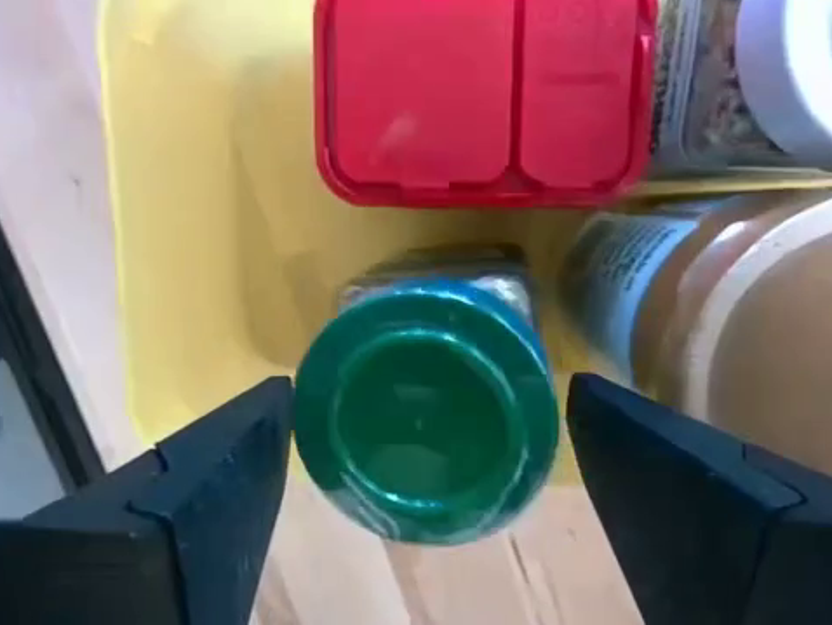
If you crop this photo from the top edge downward, is the green-lidded jar the last of the two to be cut away, compared with the red lid? yes
If you crop this photo a little at a time from the bottom edge, which of the green-lidded jar or the red lid gets cut off first? the green-lidded jar
